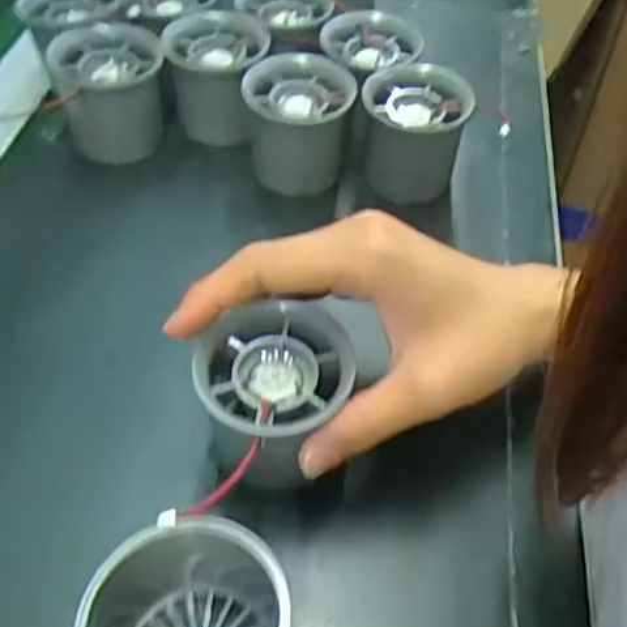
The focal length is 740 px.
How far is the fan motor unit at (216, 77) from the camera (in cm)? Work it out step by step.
Opposite edges: (215, 9), (216, 147)
Actual size ~ 7.5 cm
Apparent size = sqrt((216 - 215)**2 + (147 - 9)**2) = 138 px
Depth = focal length * actual size / apparent size = 740 * 7.5 / 138 = 40.2 cm
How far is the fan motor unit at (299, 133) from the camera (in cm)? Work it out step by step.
Opposite edges: (299, 52), (299, 197)
Actual size ~ 7.5 cm
Apparent size = 197 - 52 = 145 px
Depth = focal length * actual size / apparent size = 740 * 7.5 / 145 = 38.3 cm
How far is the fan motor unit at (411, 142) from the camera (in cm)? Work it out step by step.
Opposite edges: (418, 62), (418, 204)
Actual size ~ 7.5 cm
Apparent size = 204 - 62 = 142 px
Depth = focal length * actual size / apparent size = 740 * 7.5 / 142 = 39.1 cm
